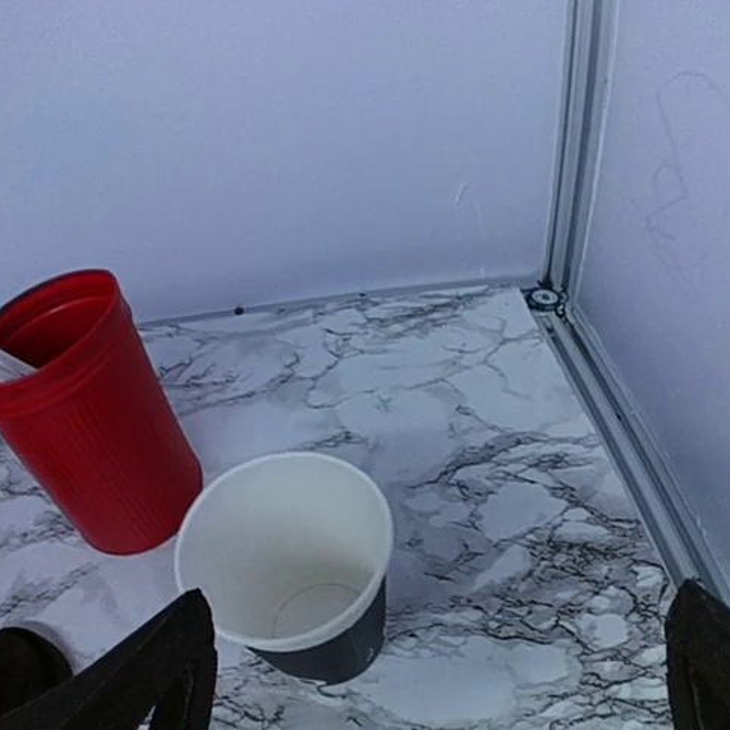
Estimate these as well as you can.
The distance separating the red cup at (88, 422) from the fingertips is 22 centimeters.
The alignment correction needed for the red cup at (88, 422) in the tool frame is 18 centimeters to the left and 4 centimeters down.
